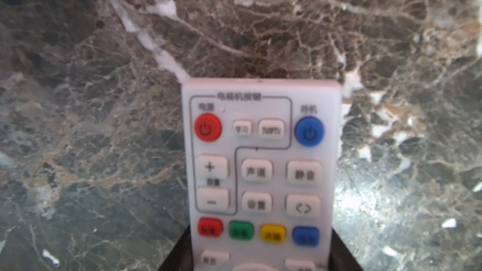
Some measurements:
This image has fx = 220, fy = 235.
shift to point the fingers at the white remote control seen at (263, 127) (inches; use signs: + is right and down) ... +0.1, -2.2
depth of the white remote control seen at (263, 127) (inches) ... 2.5
